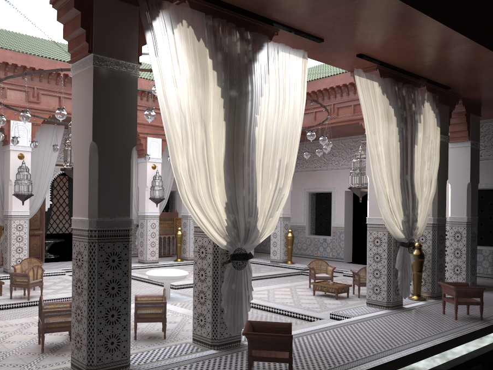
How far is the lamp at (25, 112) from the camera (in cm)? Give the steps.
Edge pixels: (25, 75), (25, 122)
Actual span ≈ 33.9 cm
Span in the image = 122 - 75 = 47 px
Focal length ≈ 480 px
Depth = focal length × actual span / span in the image = 480 × 33.9 / 47 = 346.2 cm
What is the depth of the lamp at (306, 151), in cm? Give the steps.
Edge pixels: (311, 129), (305, 159)
Actual span ≈ 34.9 cm
Span in the image = √((311 - 305)² + (159 - 129)²) = 31 px
Depth = focal length × actual span / span in the image = 480 × 34.9 / 31 = 540.4 cm
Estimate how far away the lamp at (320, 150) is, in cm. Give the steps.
Edge pixels: (320, 126), (317, 156)
Actual span ≈ 33.1 cm
Span in the image = √((320 - 317)² + (156 - 126)²) = 30 px
Depth = focal length × actual span / span in the image = 480 × 33.1 / 30 = 529.6 cm
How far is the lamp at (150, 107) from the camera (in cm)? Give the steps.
Edge pixels: (148, 92), (151, 122)
Actual span ≈ 33.4 cm
Span in the image = √((151 - 148)² + (122 - 92)²) = 30 px
Depth = focal length × actual span / span in the image = 480 × 33.4 / 30 = 534.4 cm
